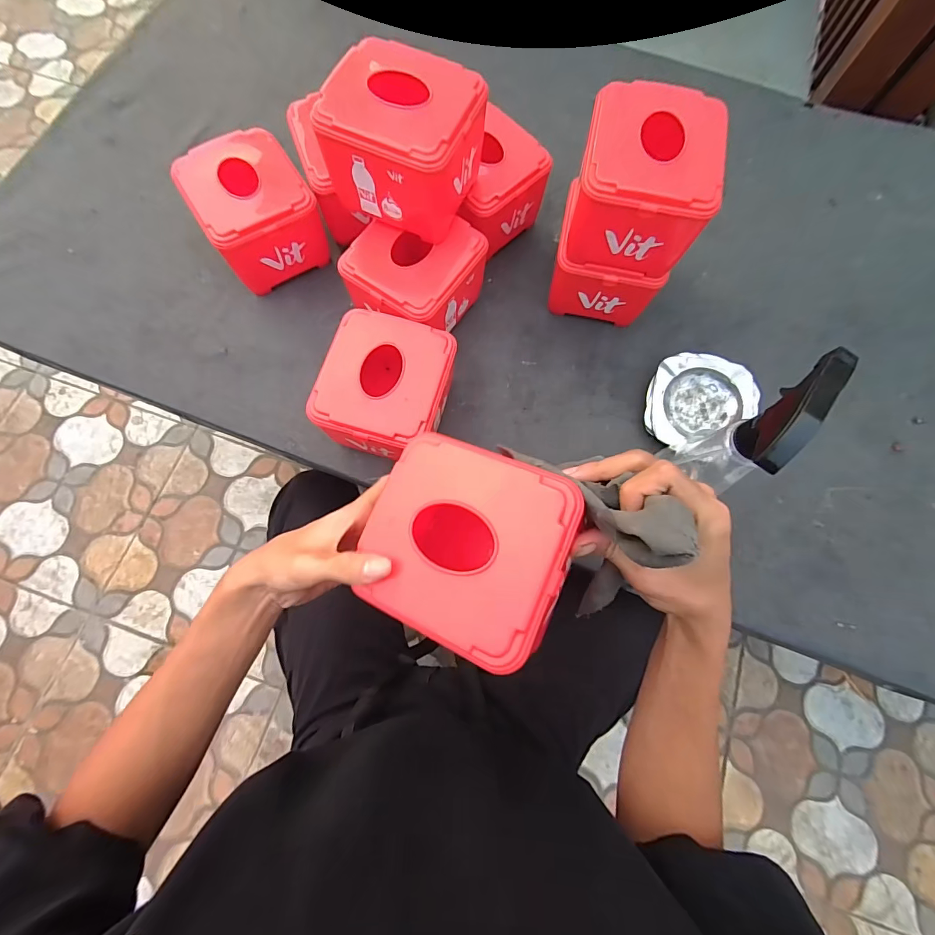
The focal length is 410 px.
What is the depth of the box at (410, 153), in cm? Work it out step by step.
Edge pixels: (315, 102), (478, 168)
True size ≈ 16.5 cm
Size in pixels = √((478 - 315)² + (168 - 102)²) = 176 px
Distance = focal length × true size / size in pixels = 410 × 16.5 / 176 = 38.4 cm
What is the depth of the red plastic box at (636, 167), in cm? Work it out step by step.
Edge pixels: (648, 81), (648, 277)
True size ≈ 18.6 cm
Size in pixels = 277 - 81 = 196 px
Distance = focal length × true size / size in pixels = 410 × 18.6 / 196 = 38.9 cm
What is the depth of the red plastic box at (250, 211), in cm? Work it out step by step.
Edge pixels: (212, 139), (295, 276)
True size ≈ 18.4 cm
Size in pixels = √((295 - 212)² + (276 - 139)²) = 160 px
Distance = focal length × true size / size in pixels = 410 × 18.4 / 160 = 47.1 cm
